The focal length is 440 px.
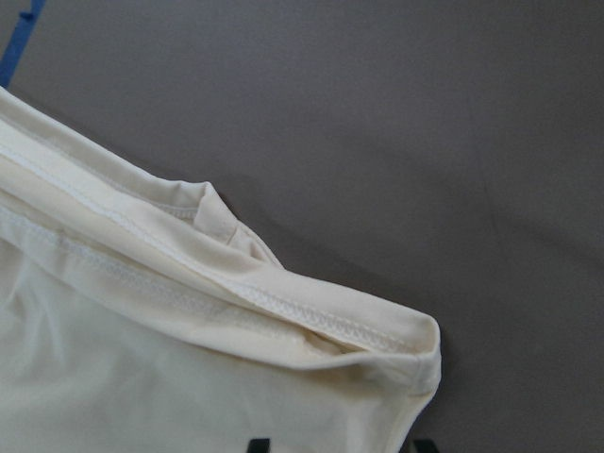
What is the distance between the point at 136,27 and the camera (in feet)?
0.659

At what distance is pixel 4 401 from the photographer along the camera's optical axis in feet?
0.707

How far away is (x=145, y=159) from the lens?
202 millimetres

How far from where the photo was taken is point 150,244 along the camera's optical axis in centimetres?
18.3

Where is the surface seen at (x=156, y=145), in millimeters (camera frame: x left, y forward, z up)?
(68, 201, 36)

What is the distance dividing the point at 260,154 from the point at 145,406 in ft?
0.411

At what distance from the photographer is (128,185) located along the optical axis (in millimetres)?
203

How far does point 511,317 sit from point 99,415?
18.7 cm

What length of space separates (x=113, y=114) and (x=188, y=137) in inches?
1.59

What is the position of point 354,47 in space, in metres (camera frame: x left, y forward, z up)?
(-0.021, 0.177, 0.072)

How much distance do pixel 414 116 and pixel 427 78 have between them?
15mm

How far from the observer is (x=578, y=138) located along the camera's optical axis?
161mm

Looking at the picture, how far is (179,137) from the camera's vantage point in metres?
0.198

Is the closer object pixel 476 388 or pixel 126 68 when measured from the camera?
pixel 476 388

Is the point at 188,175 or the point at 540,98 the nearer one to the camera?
the point at 540,98

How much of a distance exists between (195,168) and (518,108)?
0.135 metres

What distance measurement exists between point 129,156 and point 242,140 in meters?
0.056

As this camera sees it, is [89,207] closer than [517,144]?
No

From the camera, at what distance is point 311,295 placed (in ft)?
0.570

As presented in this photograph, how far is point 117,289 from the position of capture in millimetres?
192

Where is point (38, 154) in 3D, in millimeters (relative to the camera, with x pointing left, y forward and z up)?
(123, 203, 33)
